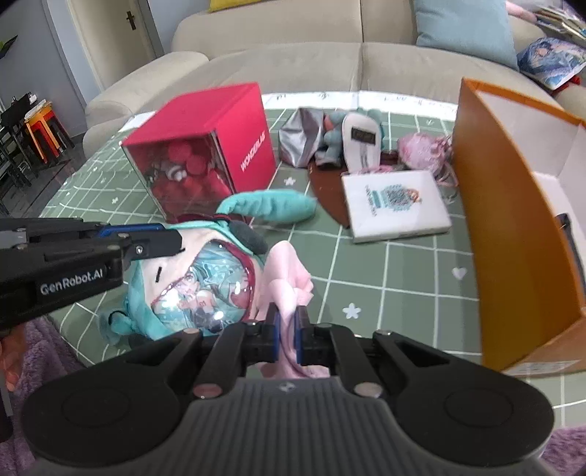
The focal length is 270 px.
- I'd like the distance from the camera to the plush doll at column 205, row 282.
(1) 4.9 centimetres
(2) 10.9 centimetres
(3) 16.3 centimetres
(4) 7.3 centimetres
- (3) 16.3 centimetres
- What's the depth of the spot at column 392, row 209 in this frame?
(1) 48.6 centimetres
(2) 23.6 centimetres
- (2) 23.6 centimetres
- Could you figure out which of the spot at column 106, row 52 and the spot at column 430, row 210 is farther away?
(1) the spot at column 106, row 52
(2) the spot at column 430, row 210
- (1) the spot at column 106, row 52
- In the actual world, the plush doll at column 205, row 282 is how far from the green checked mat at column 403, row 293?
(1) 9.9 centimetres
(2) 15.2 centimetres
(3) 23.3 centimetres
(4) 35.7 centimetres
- (2) 15.2 centimetres
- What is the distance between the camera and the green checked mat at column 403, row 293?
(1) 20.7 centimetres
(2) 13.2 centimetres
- (1) 20.7 centimetres
